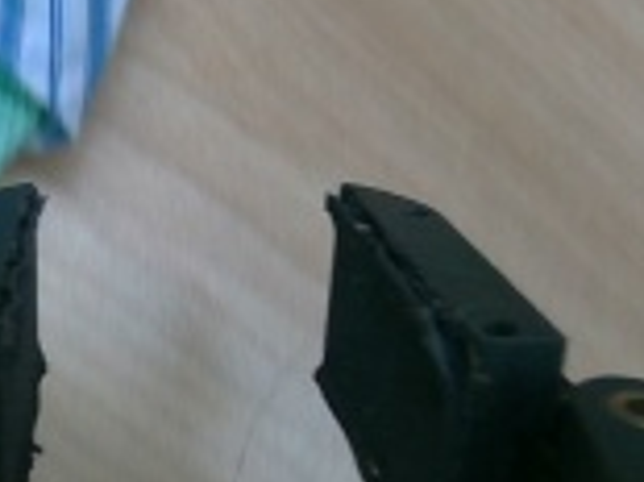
Question: Camera distance of the spot at (392, 338), in mm? Just the number.
Answer: 89

Question: how much farther is the spot at (538, 164) compared to the spot at (172, 463)
Measure in mm. Just the number.
Answer: 31

Question: How much larger is the depth of the spot at (438, 35) than that of the spot at (18, 164), in mm? Just the number.
Answer: 28

Question: How far into the scene is the spot at (292, 18), counting from the camera, in mm? Just the number.
Answer: 164

